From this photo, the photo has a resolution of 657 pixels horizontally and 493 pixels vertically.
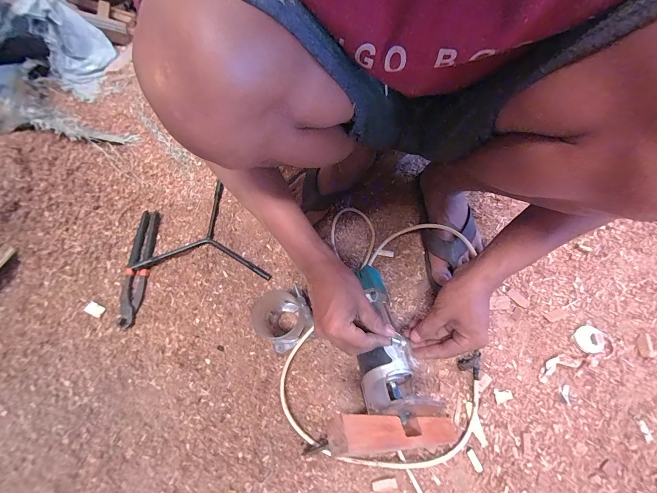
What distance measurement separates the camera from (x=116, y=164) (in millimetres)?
630

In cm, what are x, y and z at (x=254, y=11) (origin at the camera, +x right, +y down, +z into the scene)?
(-3.9, -12.3, 15.1)

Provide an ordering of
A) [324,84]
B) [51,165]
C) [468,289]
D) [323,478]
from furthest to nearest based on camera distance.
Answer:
[51,165] → [323,478] → [468,289] → [324,84]

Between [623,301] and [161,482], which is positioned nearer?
[161,482]

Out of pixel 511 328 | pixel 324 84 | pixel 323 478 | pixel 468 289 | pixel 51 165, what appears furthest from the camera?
pixel 51 165

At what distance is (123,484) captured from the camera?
1.400 ft

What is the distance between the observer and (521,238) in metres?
0.33

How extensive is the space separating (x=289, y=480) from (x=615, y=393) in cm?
52.9

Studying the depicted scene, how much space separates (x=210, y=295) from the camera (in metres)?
0.53

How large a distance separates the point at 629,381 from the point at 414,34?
62.1 centimetres

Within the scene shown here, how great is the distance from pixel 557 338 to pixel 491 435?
19.8cm

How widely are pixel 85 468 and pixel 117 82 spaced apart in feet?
2.78

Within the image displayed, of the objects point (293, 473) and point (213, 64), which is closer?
point (213, 64)

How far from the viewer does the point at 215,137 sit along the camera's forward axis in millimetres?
187

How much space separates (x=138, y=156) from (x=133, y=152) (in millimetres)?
17

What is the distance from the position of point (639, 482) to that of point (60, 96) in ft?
4.41

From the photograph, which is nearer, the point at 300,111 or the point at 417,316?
the point at 300,111

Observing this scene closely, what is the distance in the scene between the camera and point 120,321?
0.52 m

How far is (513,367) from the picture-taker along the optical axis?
18.58 inches

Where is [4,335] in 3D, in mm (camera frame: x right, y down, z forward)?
(-565, 155, 500)

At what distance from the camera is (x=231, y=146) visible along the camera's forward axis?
0.651ft

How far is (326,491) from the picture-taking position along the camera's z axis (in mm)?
426

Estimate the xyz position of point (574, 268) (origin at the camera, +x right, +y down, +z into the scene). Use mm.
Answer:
(448, 40, 524)
